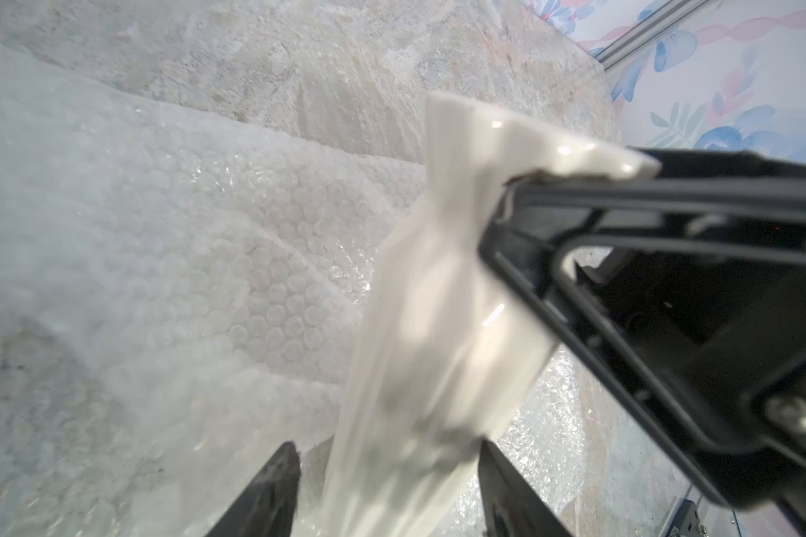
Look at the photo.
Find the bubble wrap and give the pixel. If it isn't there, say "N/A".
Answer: (x=204, y=285)
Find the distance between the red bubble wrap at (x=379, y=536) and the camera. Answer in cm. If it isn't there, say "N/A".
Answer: N/A
